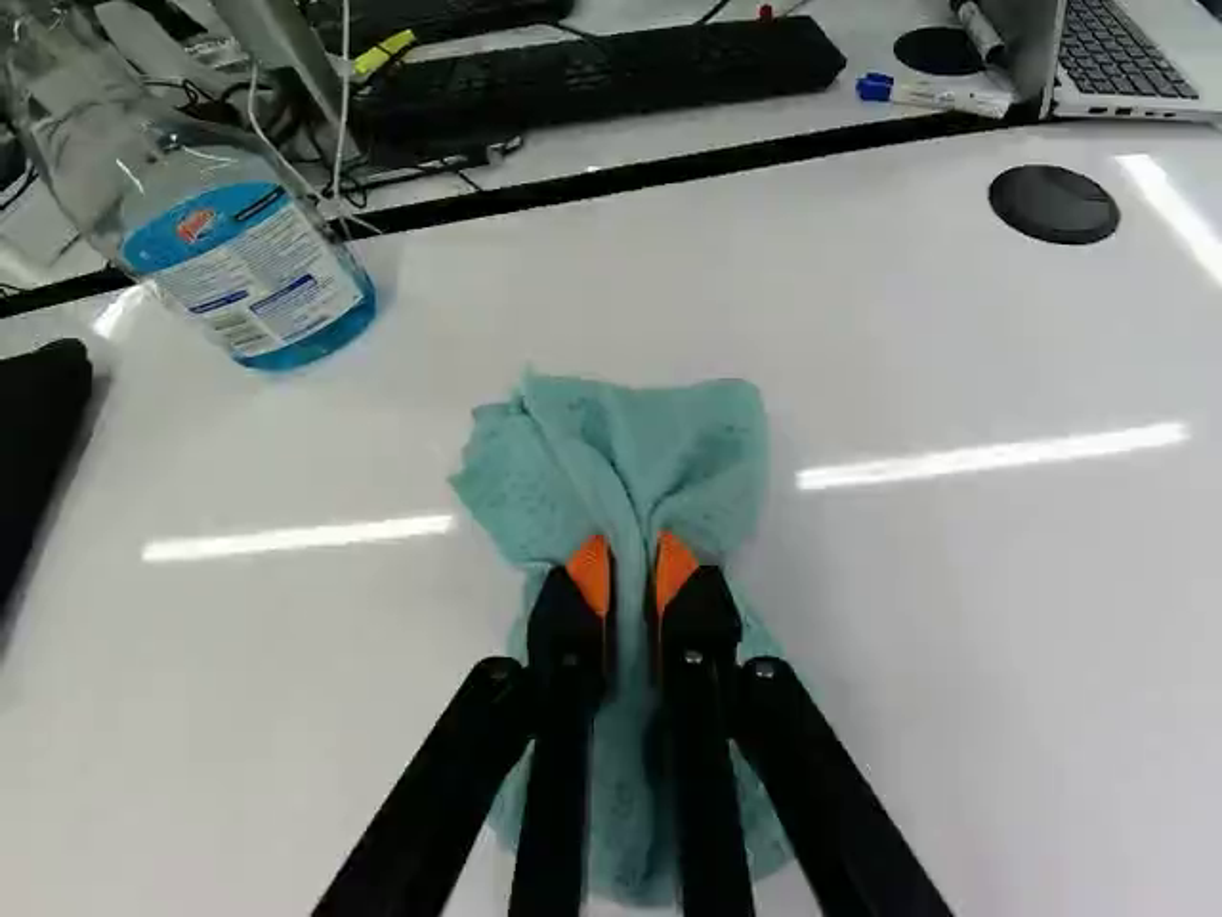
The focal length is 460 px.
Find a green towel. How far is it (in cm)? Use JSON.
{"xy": [575, 459], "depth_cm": 17.9}
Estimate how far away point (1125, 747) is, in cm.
19.4
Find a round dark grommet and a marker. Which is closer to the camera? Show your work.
Round dark grommet: at (1054, 205), depth ≈ 32.8 cm
Marker: at (875, 86), depth ≈ 38.4 cm
Comparison: 32.8 < 38.4
Closer: round dark grommet
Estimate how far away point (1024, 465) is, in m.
0.253
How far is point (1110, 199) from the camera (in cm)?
32.6
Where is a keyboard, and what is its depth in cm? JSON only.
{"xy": [1110, 58], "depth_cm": 37.0}
